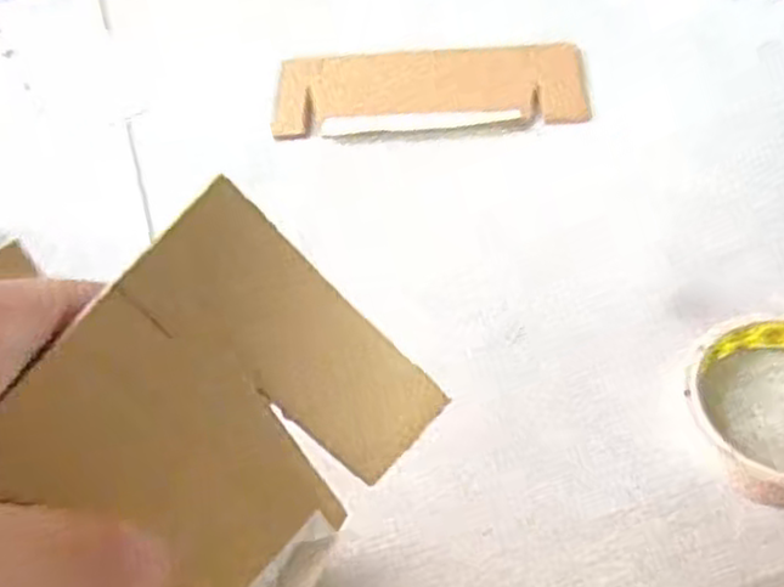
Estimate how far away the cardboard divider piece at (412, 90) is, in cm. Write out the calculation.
Opposite edges: (274, 98), (586, 82)
True size: about 19.7 cm
Size in the image = sqrt((586 - 274)^2 + (98 - 82)^2) = 312 px
Focal length: about 860 px
Depth = focal length * true size / size in the image = 860 * 19.7 / 312 = 54.3 cm
